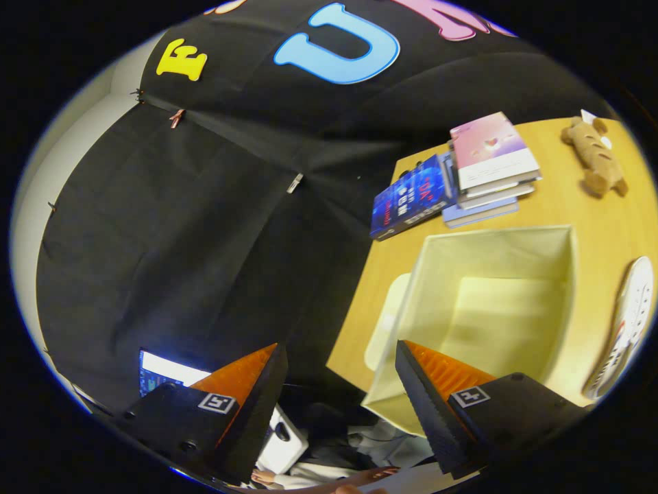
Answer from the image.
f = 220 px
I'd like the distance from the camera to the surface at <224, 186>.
84.4 centimetres
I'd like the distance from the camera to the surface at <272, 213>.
92.8 centimetres
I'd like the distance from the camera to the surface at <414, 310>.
25.9 centimetres
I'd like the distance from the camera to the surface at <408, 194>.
54.5 centimetres
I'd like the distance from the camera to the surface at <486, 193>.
32.9 centimetres
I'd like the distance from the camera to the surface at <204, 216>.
80.1 centimetres
